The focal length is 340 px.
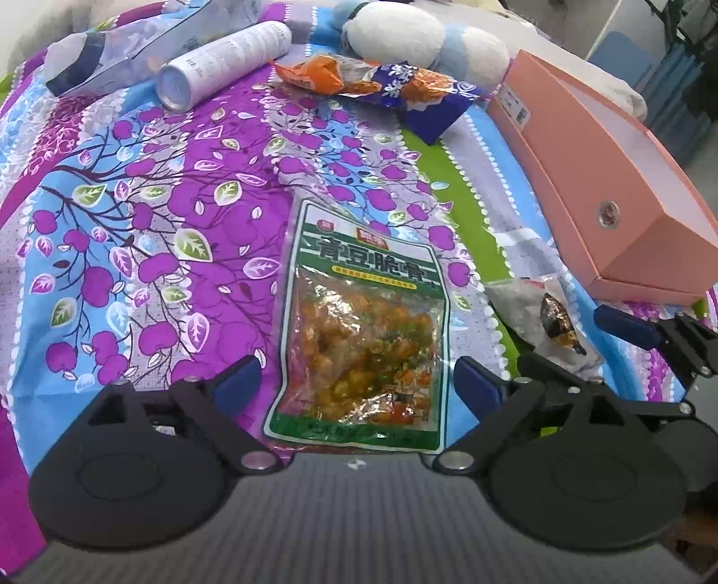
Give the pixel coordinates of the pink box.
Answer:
(597,189)

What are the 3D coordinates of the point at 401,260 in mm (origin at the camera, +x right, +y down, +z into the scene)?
(26, -13, 203)

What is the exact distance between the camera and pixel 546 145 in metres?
0.298

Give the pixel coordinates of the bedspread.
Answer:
(134,224)

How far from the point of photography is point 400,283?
190 mm

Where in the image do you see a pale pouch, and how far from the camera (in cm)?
[125,49], 25.2 cm

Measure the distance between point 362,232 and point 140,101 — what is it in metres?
0.268

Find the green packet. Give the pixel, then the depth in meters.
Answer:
[363, 324], 0.168 meters

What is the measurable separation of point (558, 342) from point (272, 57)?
0.422 meters

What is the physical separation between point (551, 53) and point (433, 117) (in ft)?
2.423

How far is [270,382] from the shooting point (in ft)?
0.519

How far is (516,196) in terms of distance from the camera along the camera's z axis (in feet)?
1.007

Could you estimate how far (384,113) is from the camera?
1.088 ft

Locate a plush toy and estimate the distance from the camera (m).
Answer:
(404, 35), 0.332 m

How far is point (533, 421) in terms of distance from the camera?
80 mm

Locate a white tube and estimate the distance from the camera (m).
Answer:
(224, 62), 0.266 m

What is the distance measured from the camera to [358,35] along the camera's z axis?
34.9 centimetres

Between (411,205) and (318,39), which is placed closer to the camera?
(411,205)

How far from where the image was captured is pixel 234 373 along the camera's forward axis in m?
0.112

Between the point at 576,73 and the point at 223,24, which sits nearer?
the point at 223,24

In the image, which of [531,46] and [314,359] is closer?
[314,359]

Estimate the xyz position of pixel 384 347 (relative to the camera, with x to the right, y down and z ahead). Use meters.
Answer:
(0.013, 0.033, 0.167)

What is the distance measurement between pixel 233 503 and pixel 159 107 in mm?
352
